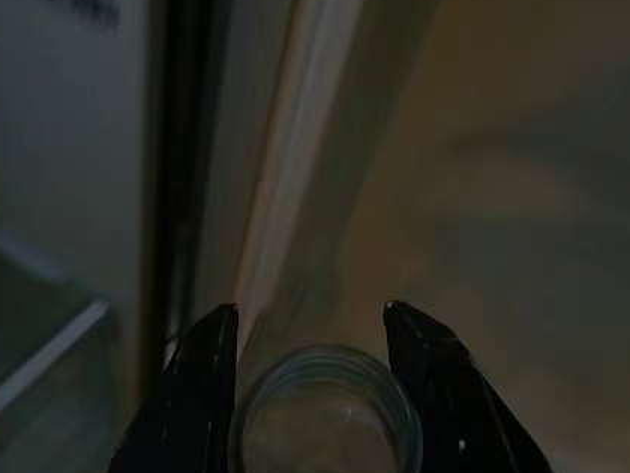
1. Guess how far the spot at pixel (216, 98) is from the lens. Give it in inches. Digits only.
10.8
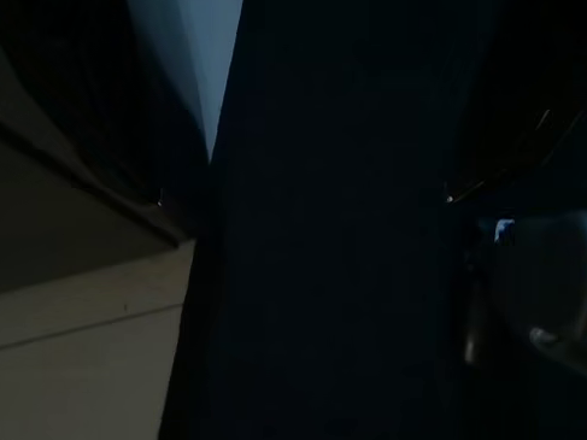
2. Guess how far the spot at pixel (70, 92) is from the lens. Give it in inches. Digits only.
2.9
